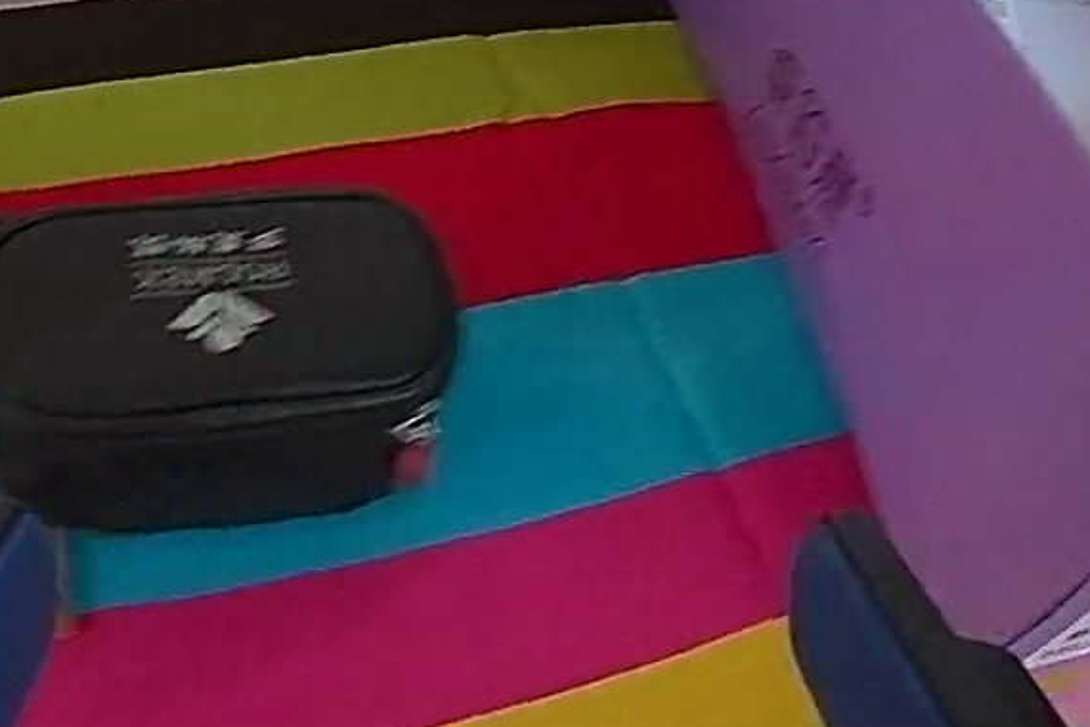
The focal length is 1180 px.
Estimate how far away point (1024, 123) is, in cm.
21.7
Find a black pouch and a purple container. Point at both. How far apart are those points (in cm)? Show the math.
Black pouch: pixel (174, 358), depth: about 21.8 cm
Purple container: pixel (1068, 462), depth: about 20.1 cm
Offset across the image: about 17.3 cm
Depth offset = 21.8 - 20.1 = 1.7 cm
Distance = sqrt(offset across the image^2 + depth offset^2) = sqrt(17.3^2 + 1.7^2) = 17.4 cm
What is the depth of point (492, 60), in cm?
38.0
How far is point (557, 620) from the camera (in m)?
0.25
